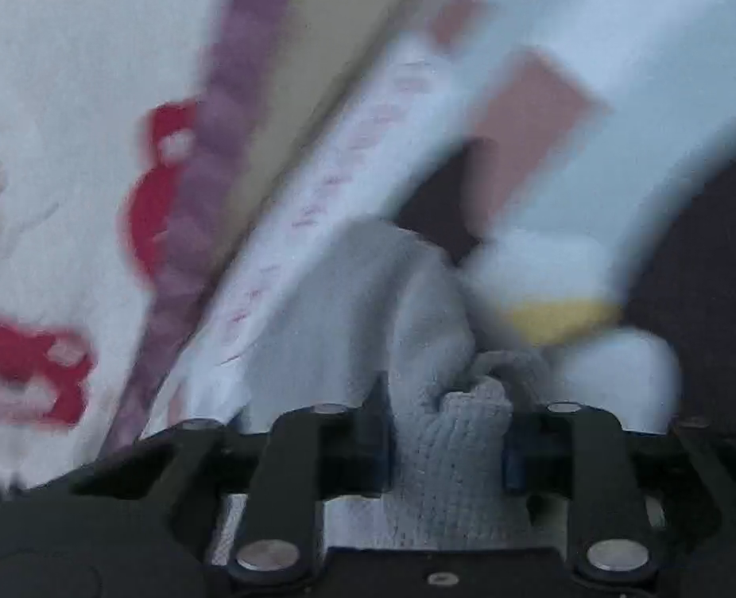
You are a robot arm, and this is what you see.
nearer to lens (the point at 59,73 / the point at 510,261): the point at 510,261
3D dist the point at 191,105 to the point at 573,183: 33.5 cm
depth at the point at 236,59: 40.6 cm
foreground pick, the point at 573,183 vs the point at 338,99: the point at 573,183
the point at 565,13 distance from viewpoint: 22.3 cm
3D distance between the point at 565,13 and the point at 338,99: 18.7 cm
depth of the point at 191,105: 42.5 cm
